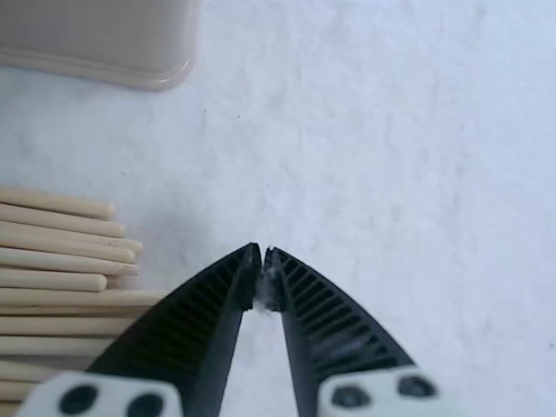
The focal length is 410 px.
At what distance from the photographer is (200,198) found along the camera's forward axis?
0.18 metres

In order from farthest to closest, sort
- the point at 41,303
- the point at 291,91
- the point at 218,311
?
the point at 291,91, the point at 41,303, the point at 218,311

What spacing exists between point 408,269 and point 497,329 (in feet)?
0.18

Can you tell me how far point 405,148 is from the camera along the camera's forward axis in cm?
22.3

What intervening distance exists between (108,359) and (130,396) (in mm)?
17

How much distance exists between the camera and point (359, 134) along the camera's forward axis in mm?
216

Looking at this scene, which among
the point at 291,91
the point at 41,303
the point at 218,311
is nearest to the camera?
the point at 218,311

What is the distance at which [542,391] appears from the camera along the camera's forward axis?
0.20 meters

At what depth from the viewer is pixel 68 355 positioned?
0.480 ft

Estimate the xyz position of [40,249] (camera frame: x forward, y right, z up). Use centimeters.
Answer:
(15.3, -8.9, -1.5)

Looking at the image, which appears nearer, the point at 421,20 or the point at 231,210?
the point at 231,210

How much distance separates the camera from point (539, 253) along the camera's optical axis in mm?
227

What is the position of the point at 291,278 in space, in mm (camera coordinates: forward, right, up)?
(115, 4, -20)

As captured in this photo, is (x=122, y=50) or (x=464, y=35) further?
(x=464, y=35)

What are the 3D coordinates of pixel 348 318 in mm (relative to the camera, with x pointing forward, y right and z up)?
(96, 16, -25)

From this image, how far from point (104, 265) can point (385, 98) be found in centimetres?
16.8

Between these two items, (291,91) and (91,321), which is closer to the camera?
(91,321)

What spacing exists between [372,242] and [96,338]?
0.13 metres

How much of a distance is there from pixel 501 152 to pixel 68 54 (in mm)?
236

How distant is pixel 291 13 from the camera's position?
0.23 metres

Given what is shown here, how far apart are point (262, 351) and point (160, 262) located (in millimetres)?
58

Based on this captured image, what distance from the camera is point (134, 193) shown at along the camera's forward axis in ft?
0.57

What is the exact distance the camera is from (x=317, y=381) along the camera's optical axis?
0.08 m
